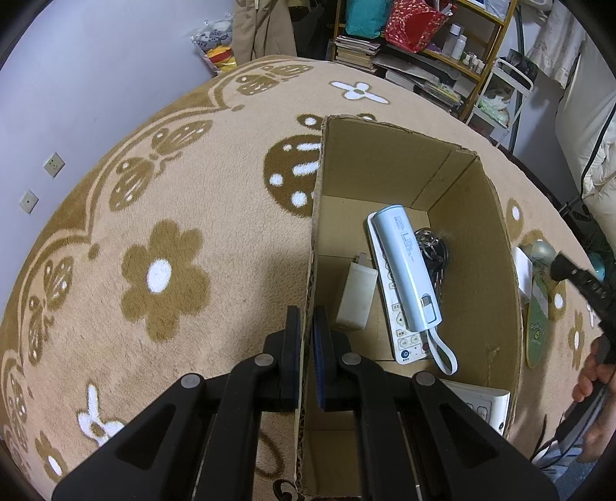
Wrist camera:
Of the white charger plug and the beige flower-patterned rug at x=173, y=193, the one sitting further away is the beige flower-patterned rug.
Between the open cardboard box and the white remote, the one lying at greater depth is the white remote.
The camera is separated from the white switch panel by 10.9 cm.
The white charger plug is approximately 2.6 cm in width.
